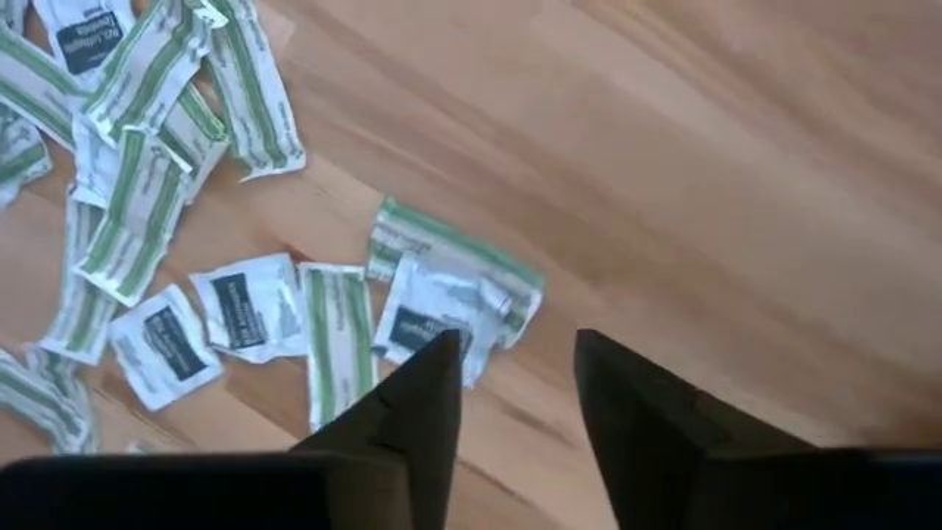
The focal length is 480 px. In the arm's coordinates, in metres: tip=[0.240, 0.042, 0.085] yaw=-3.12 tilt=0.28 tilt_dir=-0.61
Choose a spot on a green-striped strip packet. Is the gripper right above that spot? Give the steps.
Green-striped strip packet: pixel (334, 292)
Where the gripper would land: (558, 264)
Gap right in the picture ≈ -0.102 m
Gap up in the picture ≈ -0.016 m
Picture right, in the arm's axes = (cos(yaw), sin(yaw)) = (cos(-3.12), sin(-3.12)) = (-1.000, -0.022)
Picture up, in the arm's axes = (-sin(yaw), cos(yaw)) = (0.022, -1.000)
Move = gap right · picture right + gap up · picture up = -0.102 · (-1.000, -0.022) + (-0.016) · (0.022, -1.000) = (0.102, 0.018) m
Target = tip + move = (0.240, 0.042) + (0.102, 0.018) = (0.342, 0.060) m
Distance to move = √(0.102² + 0.018²) = 0.104 m
Lined up (within 0.02 m)? 0.104 ≥ 0.02, so no
